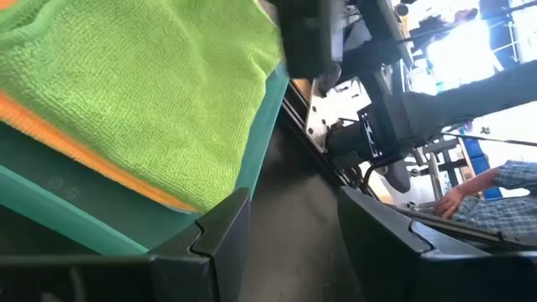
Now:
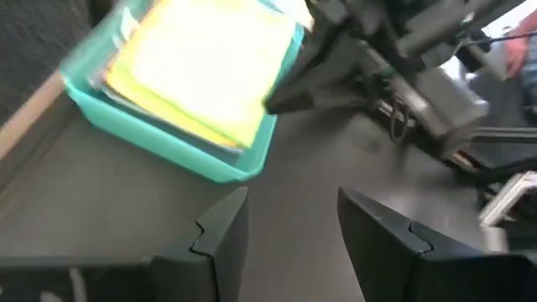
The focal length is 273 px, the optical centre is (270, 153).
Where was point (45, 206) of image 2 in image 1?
out of view
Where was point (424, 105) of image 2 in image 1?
moved
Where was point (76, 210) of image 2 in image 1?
out of view
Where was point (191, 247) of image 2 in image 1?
on the gripper
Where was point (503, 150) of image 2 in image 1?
hidden
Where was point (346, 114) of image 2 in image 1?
[310, 174]
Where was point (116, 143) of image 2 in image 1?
out of view
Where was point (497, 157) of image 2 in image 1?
hidden
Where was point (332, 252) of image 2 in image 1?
out of view
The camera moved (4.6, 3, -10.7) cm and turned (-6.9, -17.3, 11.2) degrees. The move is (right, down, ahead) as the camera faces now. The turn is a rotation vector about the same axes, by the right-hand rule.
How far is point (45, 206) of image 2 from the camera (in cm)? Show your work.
Same point in image 1: out of view, so can't triangulate
Estimated depth: about 23.0 cm
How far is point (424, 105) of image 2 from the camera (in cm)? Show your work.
Same point in image 1: it moved, so can't triangulate
Estimated depth: about 13.2 cm
